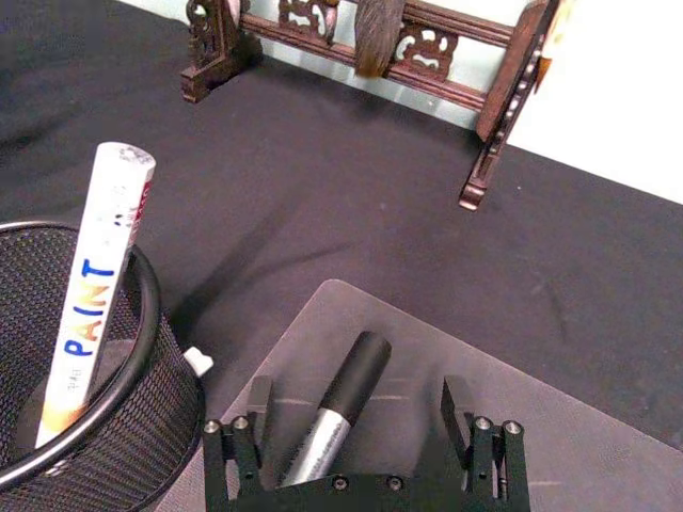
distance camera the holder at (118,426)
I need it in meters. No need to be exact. It's about 0.13 m away.
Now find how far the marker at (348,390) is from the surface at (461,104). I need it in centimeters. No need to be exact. My estimate is 22 cm.
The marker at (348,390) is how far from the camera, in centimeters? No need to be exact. I'd estimate 20 cm.
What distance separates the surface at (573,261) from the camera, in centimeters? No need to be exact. About 28 cm from the camera.
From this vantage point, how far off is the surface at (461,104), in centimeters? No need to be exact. I'd say 30 cm.
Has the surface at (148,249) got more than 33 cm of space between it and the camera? No
